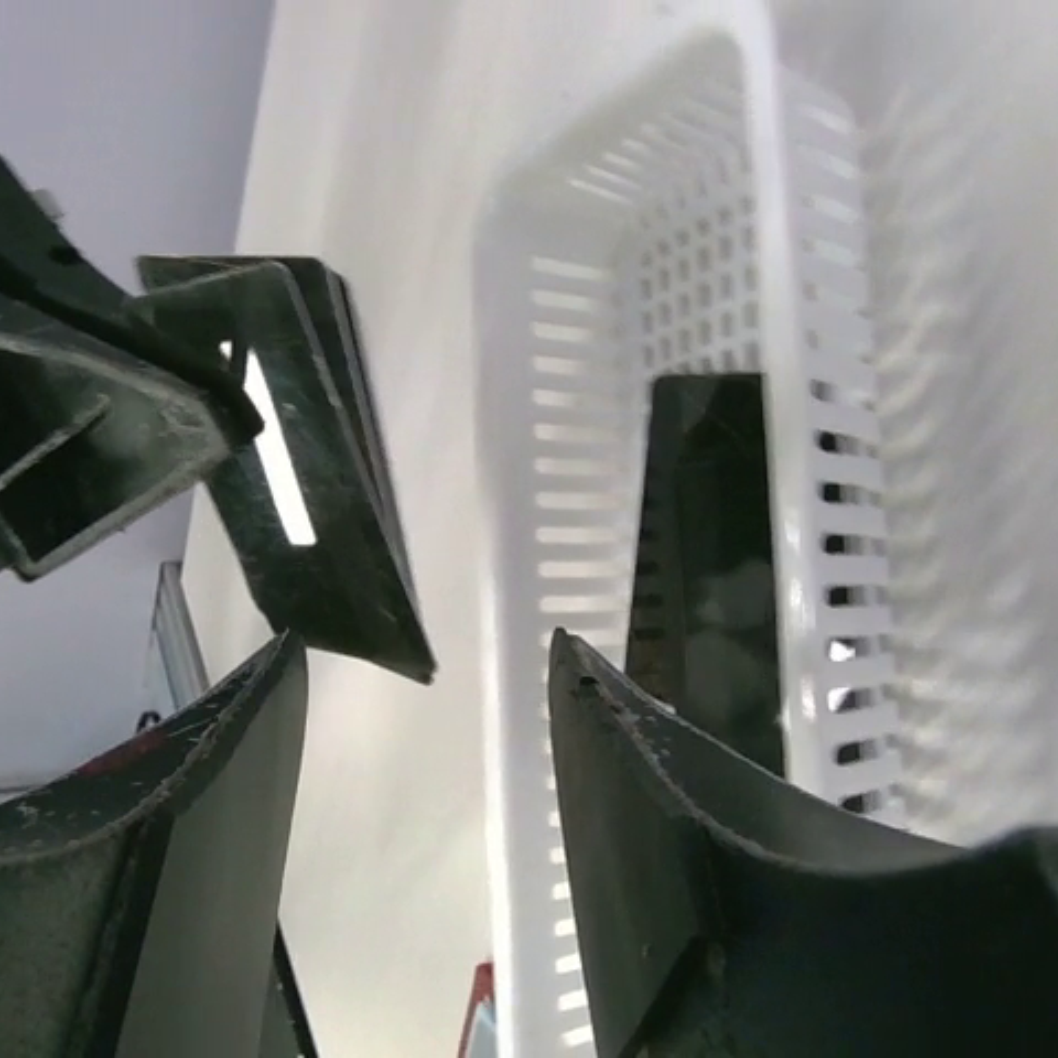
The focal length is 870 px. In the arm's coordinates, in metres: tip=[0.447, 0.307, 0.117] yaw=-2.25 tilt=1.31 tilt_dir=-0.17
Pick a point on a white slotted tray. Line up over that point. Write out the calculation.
White slotted tray: at (677, 232)
Going straight down, the gripper lands at: (773, 654)
Error right in the image ≈ -0.026 m
Error up in the image ≈ 0.112 m
Image right, in the arm's axes = (cos(yaw), sin(yaw)) = (cos(-2.25), sin(-2.25)) = (-0.628, -0.778)
Image up, in the arm's axes = (-sin(yaw), cos(yaw)) = (0.778, -0.628)
Move = error right × image right + error up × image up = -0.026 × (-0.628, -0.778) + 0.112 × (0.778, -0.628) = (0.103, -0.050) m
New position = tip + move = (0.447, 0.307) + (0.103, -0.050) = (0.550, 0.257) m
Distance to move = √(0.103² + (-0.050)²) = 0.114 m
Already lined up (within 0.02 m)? 0.114 ≥ 0.02, so no
